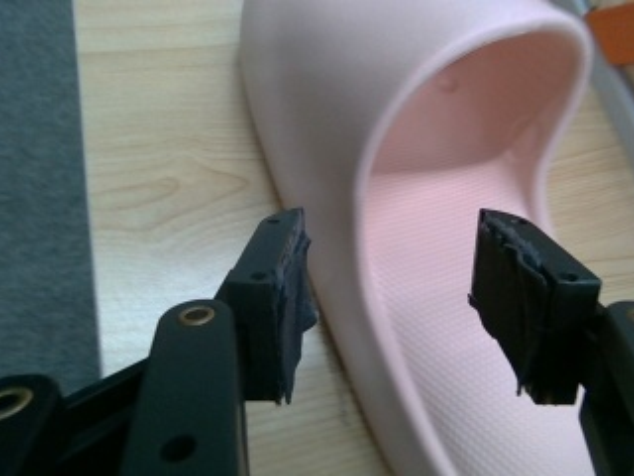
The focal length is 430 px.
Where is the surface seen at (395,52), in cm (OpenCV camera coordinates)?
(2.2, -5.2, 12.0)

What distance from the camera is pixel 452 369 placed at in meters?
0.159

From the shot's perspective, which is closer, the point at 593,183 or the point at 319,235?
the point at 319,235

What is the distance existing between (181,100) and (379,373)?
0.130 m

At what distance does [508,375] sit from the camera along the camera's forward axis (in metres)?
0.163

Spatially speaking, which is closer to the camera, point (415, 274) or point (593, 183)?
point (415, 274)

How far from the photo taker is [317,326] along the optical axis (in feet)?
0.507

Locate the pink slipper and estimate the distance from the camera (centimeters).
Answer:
(424, 199), 18.5 centimeters

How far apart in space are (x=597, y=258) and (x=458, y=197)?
0.075 metres

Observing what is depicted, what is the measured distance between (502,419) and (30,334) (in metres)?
0.776

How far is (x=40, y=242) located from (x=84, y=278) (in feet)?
0.318

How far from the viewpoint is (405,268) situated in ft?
0.560

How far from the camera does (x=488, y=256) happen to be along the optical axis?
9.7cm

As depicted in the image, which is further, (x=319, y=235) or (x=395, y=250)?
(x=395, y=250)

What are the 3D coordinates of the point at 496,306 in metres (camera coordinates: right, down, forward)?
(0.040, 0.015, 0.093)

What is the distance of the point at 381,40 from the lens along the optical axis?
0.122m

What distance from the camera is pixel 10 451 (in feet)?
0.163

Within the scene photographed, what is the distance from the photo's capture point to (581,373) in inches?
2.92
